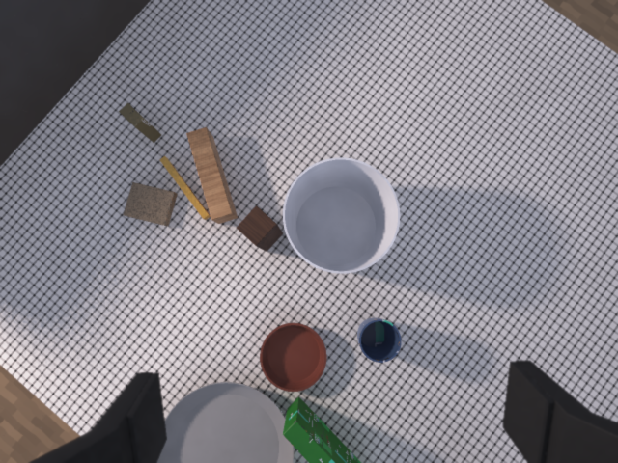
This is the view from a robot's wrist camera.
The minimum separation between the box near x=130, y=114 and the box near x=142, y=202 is 6 centimeters.
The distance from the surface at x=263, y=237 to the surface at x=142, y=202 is 20 centimeters.
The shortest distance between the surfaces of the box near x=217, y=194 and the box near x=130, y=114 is 5 centimeters.
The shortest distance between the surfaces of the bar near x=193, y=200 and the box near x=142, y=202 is 1 centimeter.
